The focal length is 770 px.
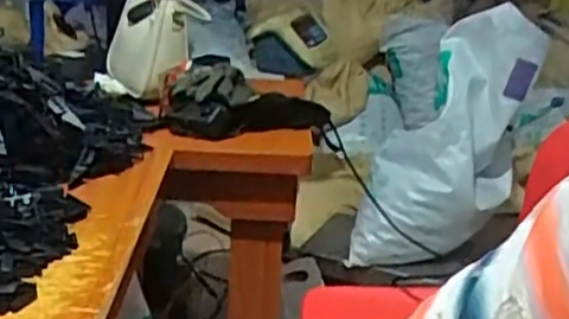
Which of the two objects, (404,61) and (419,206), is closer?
(419,206)

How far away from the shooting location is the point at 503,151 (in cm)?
171.9

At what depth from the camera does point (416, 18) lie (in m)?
2.62

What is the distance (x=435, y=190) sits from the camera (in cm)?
170.6

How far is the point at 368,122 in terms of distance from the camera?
2495 millimetres

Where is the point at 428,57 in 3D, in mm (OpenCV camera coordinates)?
(500, -354, 2659)

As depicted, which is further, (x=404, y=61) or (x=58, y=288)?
(x=404, y=61)

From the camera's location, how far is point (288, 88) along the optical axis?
5.276 feet

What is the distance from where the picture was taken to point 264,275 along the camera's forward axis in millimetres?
1217

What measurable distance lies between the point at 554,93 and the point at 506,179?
1136mm

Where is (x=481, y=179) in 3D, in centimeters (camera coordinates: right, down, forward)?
(44.3, 4.5, 172.0)

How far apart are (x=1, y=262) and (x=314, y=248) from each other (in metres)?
1.28

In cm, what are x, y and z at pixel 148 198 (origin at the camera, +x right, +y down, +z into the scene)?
(-16.9, 4.9, 96.2)

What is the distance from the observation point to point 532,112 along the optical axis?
2.70 metres

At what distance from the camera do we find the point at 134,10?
1.33 m

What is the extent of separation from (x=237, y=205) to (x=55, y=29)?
71.58 inches

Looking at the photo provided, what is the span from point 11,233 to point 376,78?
1.83 metres

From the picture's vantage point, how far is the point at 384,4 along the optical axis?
2480mm

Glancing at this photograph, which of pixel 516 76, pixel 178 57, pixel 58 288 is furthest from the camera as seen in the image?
pixel 516 76

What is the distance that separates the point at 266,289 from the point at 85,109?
1.355 ft

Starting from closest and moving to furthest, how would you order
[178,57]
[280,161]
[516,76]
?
[280,161] → [178,57] → [516,76]

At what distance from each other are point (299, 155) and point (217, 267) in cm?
95.3

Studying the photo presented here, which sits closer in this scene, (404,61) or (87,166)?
(87,166)
